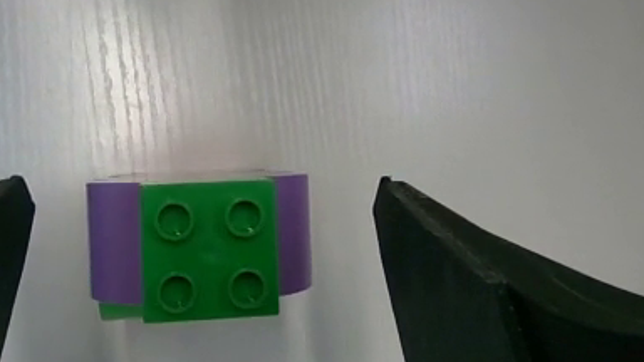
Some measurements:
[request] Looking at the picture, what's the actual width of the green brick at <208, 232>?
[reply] around 0.031 m
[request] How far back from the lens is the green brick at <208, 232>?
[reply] around 0.150 m
